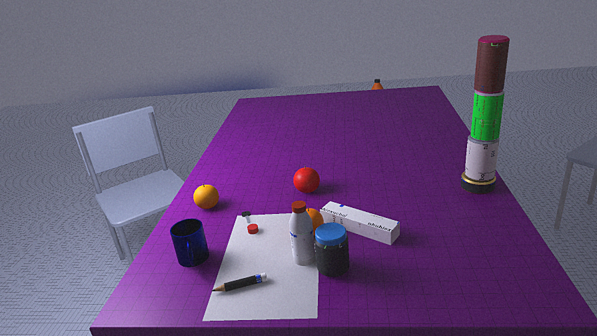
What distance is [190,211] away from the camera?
1192 millimetres

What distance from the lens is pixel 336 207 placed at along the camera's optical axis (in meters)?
1.068

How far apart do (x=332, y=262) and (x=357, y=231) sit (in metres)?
0.166

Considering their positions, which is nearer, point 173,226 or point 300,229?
point 300,229

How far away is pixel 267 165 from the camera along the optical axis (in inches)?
55.15

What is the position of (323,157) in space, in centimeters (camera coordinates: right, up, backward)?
(8.1, 3.6, -141.4)

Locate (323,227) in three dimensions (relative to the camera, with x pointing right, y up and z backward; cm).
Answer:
(5.1, -12.3, -89.5)

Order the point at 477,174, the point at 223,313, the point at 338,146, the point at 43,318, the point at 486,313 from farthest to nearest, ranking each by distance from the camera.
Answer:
the point at 43,318 > the point at 338,146 > the point at 477,174 > the point at 223,313 > the point at 486,313

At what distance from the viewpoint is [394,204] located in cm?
112.4

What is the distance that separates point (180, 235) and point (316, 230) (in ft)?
1.090

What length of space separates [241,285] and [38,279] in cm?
215.6

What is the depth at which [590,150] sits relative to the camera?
228.5 centimetres

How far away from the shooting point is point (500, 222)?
101.3cm

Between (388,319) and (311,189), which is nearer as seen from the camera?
(388,319)

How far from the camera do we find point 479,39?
99.3 cm

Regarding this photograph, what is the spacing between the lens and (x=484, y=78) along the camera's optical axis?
1.004m

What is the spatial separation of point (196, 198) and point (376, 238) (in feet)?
1.604
